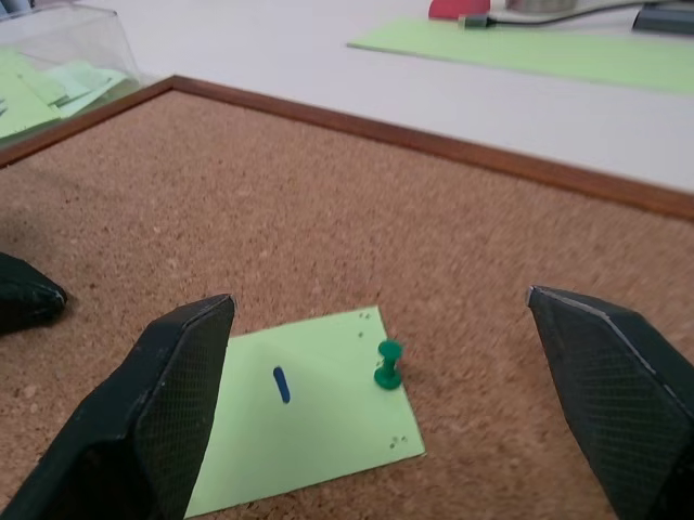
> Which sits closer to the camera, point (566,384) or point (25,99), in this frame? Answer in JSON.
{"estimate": "point (566,384)"}
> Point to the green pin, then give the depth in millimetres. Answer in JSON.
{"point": [387, 365], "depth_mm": 116}
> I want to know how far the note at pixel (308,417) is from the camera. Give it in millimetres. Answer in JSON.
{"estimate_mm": 115}
